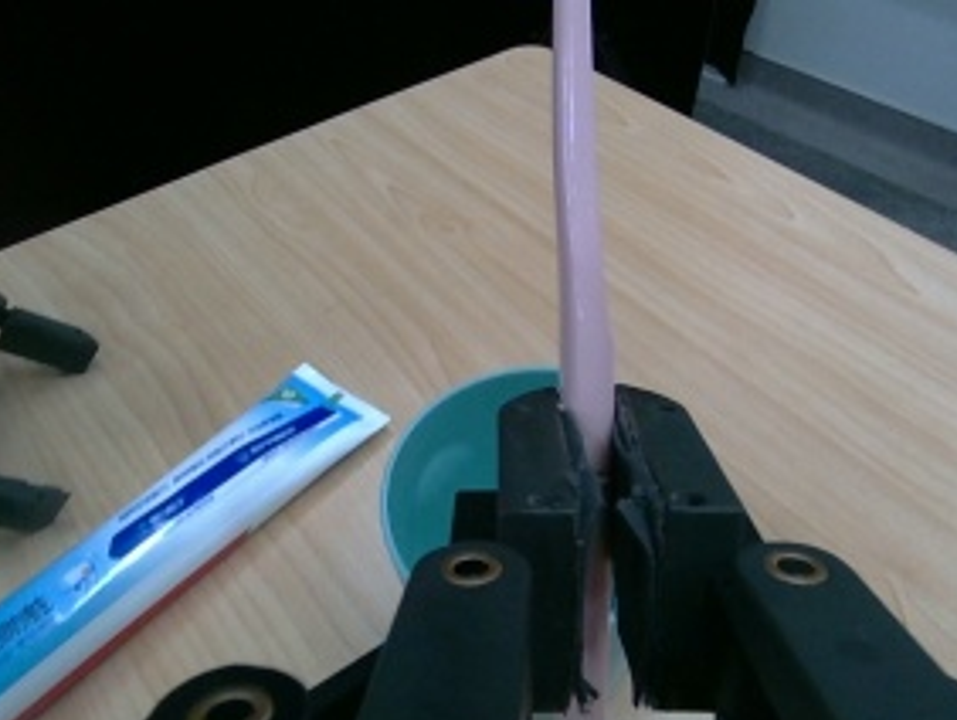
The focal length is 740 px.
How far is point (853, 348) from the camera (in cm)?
36.6
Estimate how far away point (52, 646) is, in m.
0.25
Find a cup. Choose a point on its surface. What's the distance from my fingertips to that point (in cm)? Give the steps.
Where the fingertips would meet: at (579, 449), depth ≈ 11.2 cm
Cup: at (459, 460), depth ≈ 23.6 cm
Forward = object depth - fingertip depth = 23.6 - 11.2 = 12.4 cm
Right of the fingertips ≈ -2.8 cm
Down from the fingertips ≈ 1.1 cm
Total distance = √(forward² + right² + down²) = √(12.4² + (-2.8)² + 1.1²) = 12.8 cm
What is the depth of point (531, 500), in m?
0.08
